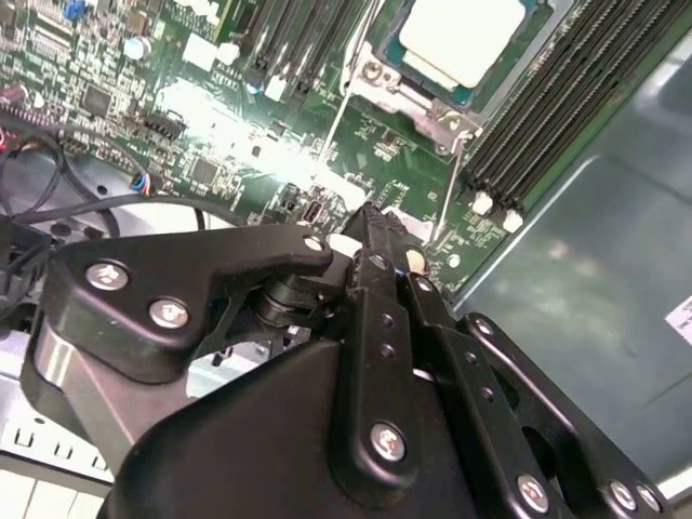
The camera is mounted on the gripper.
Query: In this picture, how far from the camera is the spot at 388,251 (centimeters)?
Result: 13.8cm
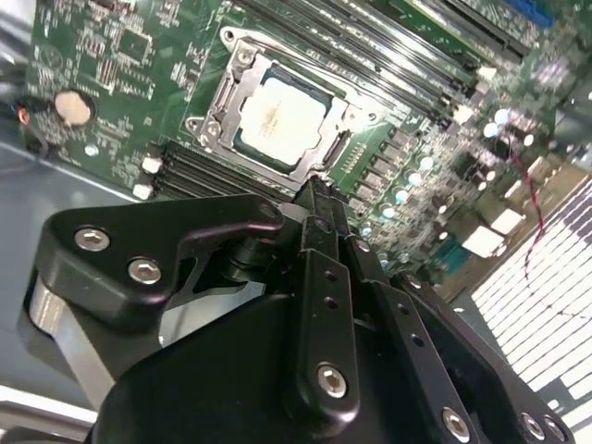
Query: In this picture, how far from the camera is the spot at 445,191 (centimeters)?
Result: 24.8cm
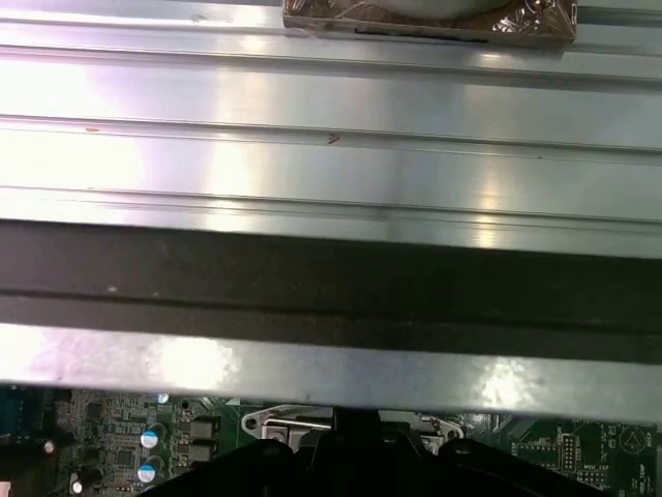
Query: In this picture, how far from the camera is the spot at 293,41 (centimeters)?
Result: 22.9cm
